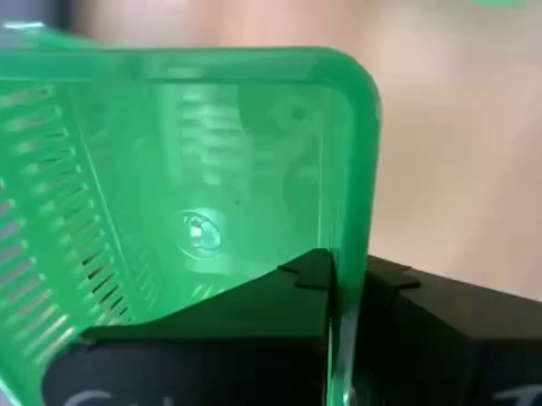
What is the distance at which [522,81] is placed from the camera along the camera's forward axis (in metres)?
0.160

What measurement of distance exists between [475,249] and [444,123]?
70 mm

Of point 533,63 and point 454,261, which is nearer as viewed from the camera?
point 533,63

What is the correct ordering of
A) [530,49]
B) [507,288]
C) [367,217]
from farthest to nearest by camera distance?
[507,288]
[530,49]
[367,217]

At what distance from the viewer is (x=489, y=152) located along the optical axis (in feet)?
0.576

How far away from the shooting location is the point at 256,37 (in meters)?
0.223

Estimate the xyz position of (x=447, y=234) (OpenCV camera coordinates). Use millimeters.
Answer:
(98, 17, 196)

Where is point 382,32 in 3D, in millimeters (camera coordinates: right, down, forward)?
(58, -89, 186)

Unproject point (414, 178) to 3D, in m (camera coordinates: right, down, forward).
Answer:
(0.080, -0.013, 0.197)

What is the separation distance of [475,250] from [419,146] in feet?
0.213

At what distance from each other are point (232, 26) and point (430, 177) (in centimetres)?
15.0

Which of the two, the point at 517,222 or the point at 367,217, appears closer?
the point at 367,217

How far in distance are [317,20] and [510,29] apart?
0.096 metres

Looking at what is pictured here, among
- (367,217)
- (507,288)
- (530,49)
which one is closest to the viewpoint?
(367,217)

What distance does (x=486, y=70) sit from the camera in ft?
0.547

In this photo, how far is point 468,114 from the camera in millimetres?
176

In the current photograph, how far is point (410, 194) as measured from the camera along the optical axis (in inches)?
7.90

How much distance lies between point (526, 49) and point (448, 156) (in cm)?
5.8

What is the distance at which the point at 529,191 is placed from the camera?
0.171 metres

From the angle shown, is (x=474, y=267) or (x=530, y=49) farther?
(x=474, y=267)

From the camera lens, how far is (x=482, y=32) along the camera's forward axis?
0.163 metres

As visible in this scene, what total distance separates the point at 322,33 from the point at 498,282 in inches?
6.62

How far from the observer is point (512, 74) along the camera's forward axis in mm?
162
